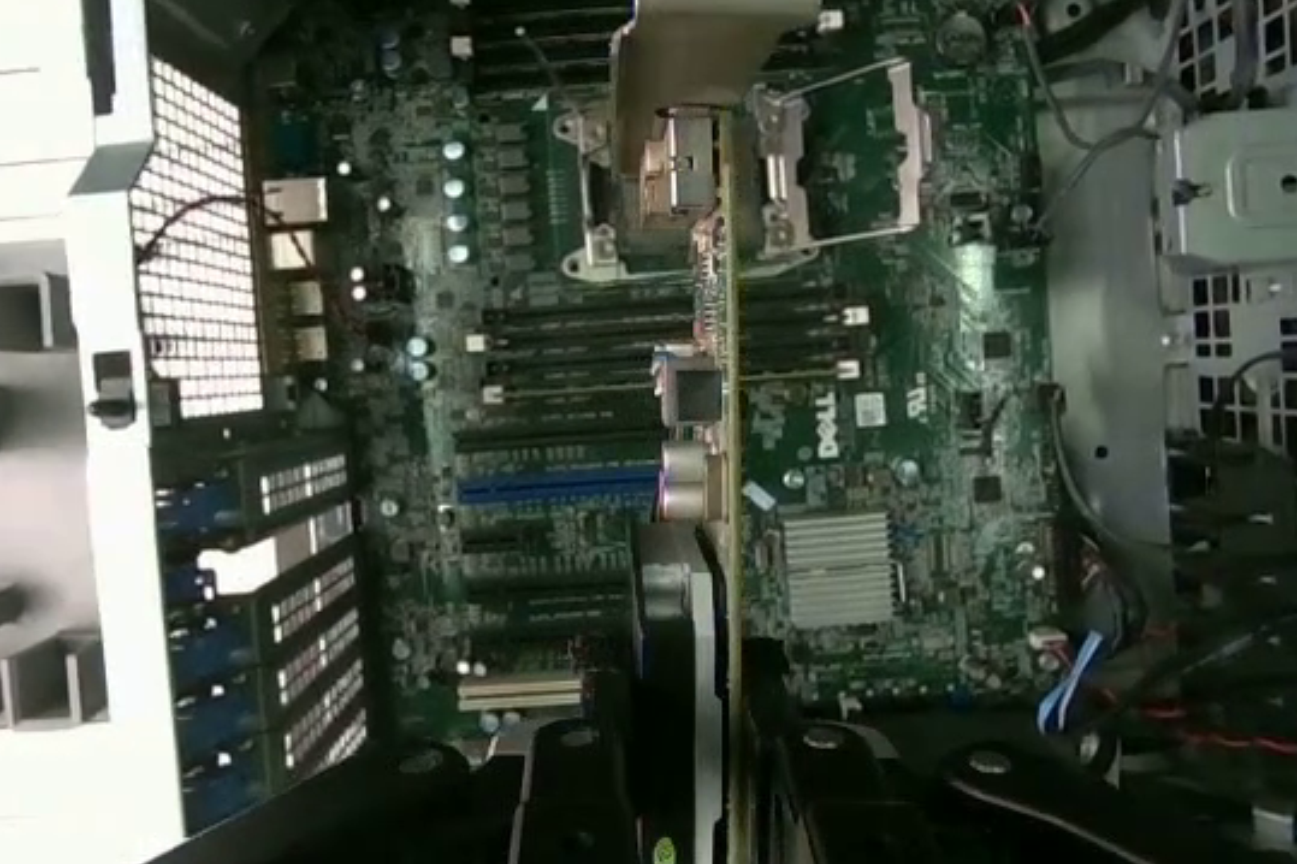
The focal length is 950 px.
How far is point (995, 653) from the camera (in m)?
0.38
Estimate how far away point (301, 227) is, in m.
0.36
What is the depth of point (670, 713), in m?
0.13
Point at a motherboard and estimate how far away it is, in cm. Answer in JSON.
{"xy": [867, 261], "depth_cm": 38.2}
